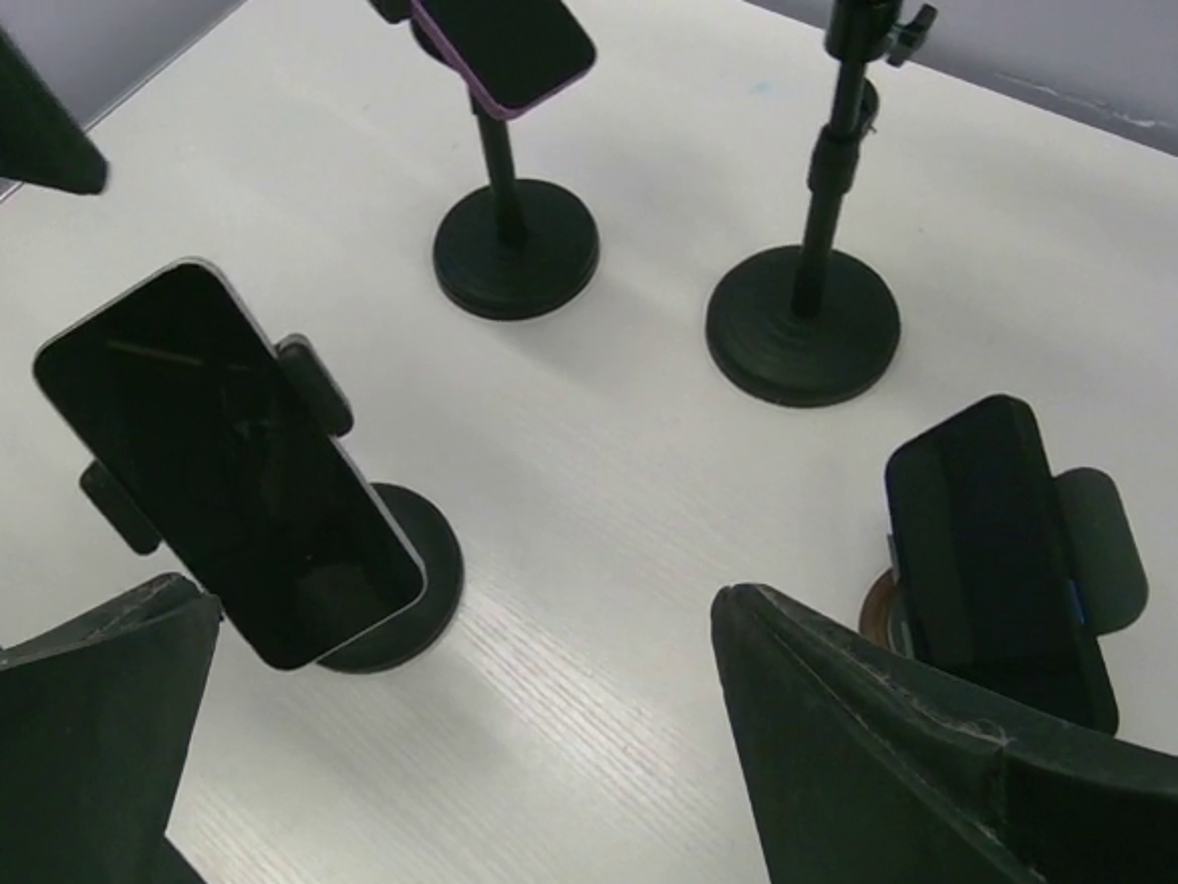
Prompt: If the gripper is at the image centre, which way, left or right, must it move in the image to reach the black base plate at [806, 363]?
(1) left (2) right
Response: (2)

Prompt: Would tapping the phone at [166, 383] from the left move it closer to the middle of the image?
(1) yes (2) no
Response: (1)

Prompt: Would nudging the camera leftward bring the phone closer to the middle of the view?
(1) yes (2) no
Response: (1)

